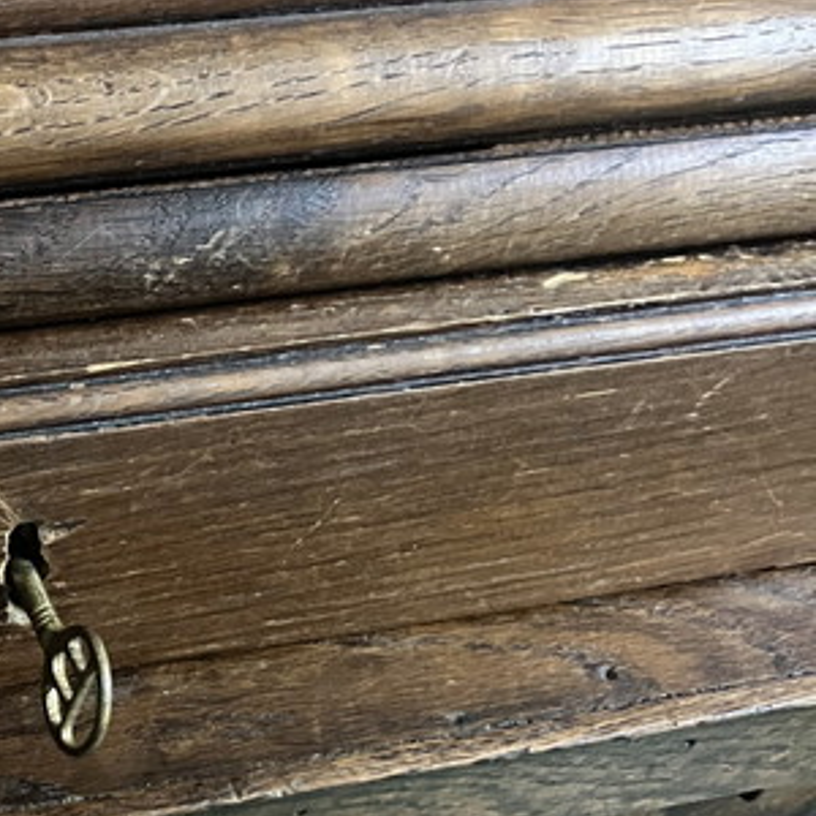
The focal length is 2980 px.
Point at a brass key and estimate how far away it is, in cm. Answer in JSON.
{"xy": [63, 665], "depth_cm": 60.8}
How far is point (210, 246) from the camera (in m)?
0.583
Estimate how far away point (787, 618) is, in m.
0.651
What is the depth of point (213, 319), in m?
0.587
